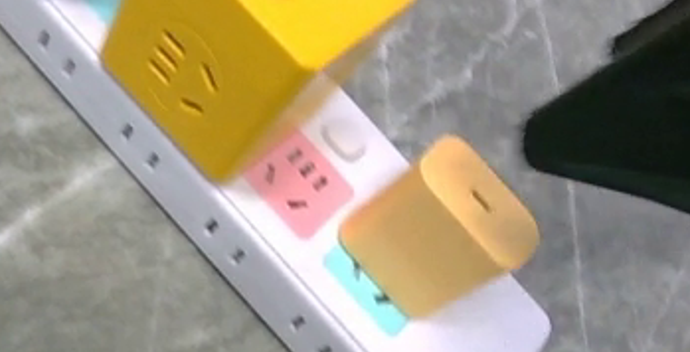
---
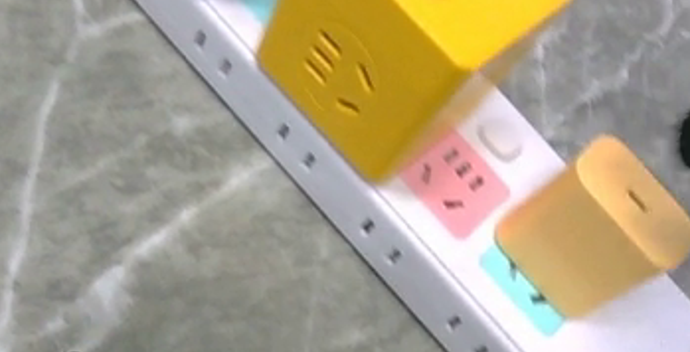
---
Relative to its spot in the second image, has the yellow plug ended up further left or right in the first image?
Left.
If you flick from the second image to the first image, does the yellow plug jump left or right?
Left.
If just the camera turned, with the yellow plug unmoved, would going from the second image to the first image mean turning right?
Yes.
